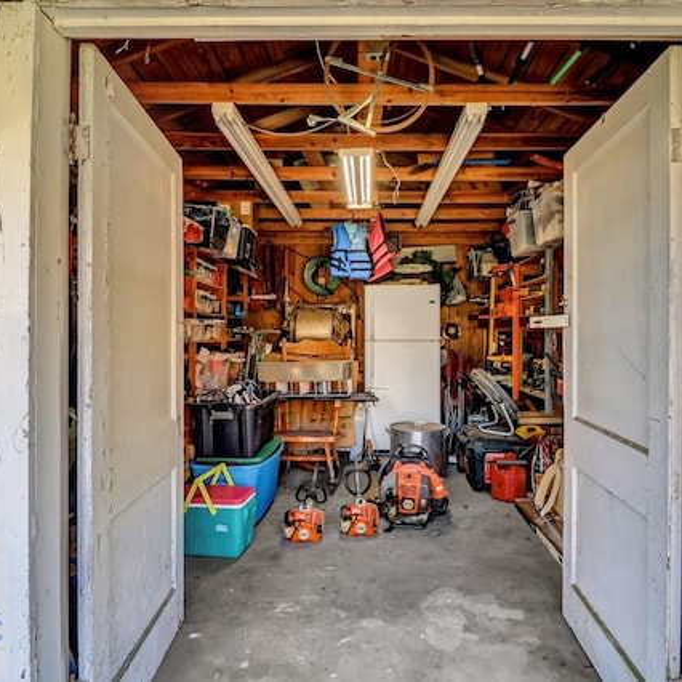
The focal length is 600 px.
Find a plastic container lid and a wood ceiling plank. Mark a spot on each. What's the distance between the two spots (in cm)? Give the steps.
Plastic container lid: at (224, 495), depth ≈ 380.5 cm
Wood ceiling plank: at (361, 92), depth ≈ 321.0 cm
Gap across the image ≈ 246.5 cm
Depth gap = 380.5 - 321.0 = 59.5 cm
Distance = √(gap across the image² + depth gap²) = √(246.5² + 59.5²) = 253.6 cm
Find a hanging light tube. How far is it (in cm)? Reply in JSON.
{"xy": [255, 159], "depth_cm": 391.7}
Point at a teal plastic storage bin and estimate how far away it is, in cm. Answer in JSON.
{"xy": [252, 473], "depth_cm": 409.6}
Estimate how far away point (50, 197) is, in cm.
203.5
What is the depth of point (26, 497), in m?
1.942
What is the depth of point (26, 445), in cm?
194.6
